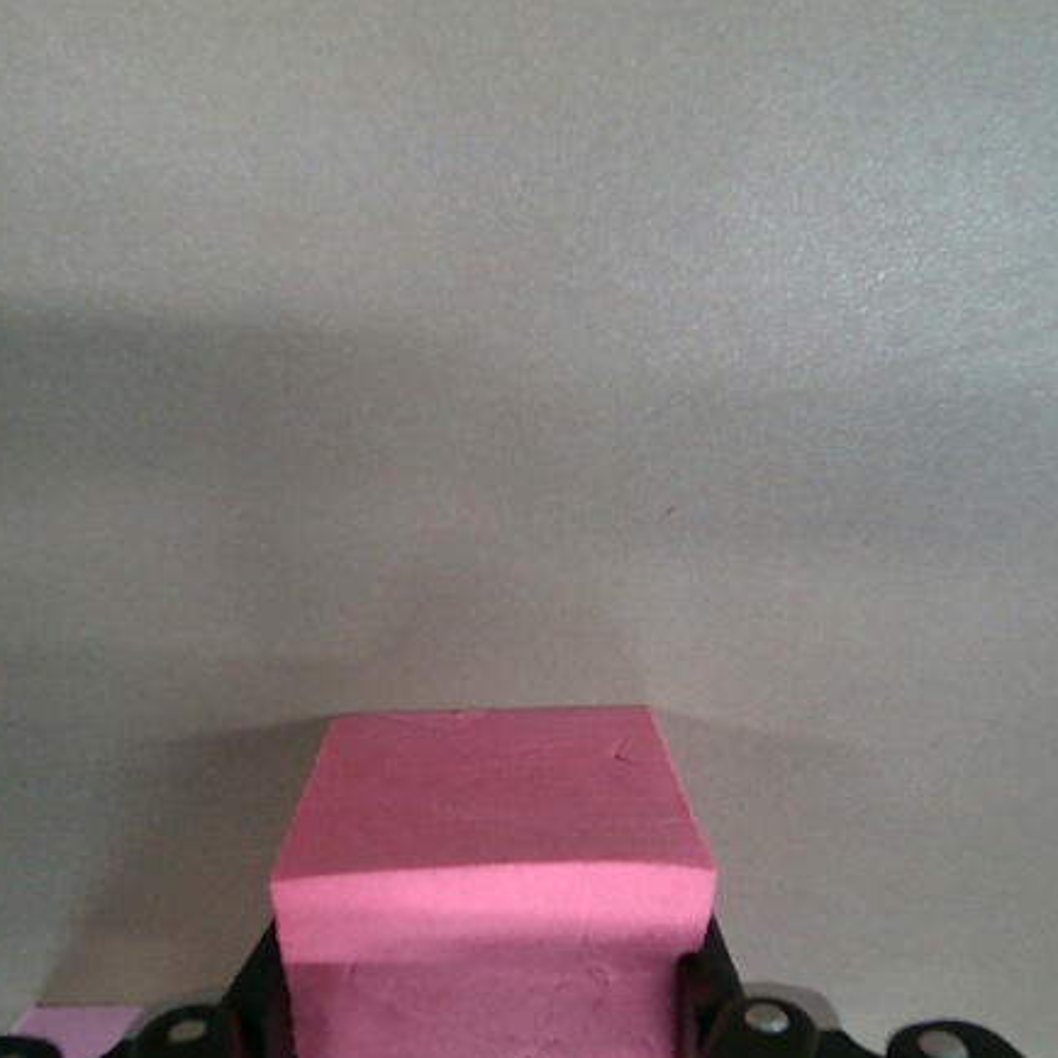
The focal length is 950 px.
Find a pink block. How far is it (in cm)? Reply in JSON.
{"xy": [496, 876], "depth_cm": 12.2}
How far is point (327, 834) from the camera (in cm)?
13.1
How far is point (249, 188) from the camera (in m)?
0.152
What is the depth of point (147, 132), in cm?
14.9
